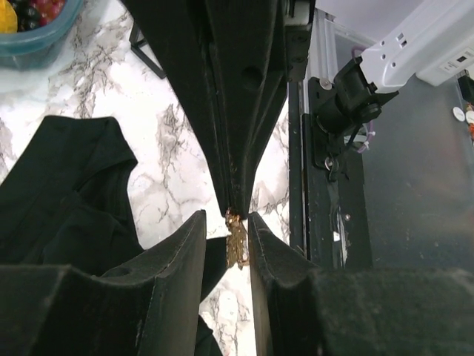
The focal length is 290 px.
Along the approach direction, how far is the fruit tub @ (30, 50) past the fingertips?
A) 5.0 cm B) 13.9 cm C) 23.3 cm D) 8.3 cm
C)
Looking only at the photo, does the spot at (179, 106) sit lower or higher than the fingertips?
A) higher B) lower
A)
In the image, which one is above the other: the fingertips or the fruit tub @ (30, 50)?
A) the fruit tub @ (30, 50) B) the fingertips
A)
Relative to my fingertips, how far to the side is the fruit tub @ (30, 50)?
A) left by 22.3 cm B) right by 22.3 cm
A)
